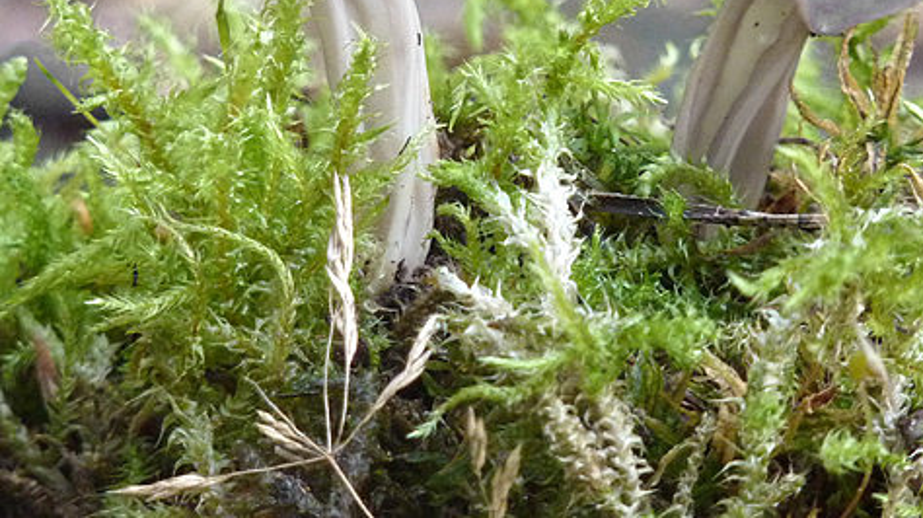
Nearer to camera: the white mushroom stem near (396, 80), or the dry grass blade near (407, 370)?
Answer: The dry grass blade
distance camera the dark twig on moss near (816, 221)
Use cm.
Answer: 15.5 cm
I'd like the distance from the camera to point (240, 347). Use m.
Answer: 0.145 m
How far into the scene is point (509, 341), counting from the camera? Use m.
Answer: 0.141 m
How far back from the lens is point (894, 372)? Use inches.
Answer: 5.6 in
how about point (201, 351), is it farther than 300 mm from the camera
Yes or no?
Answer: No
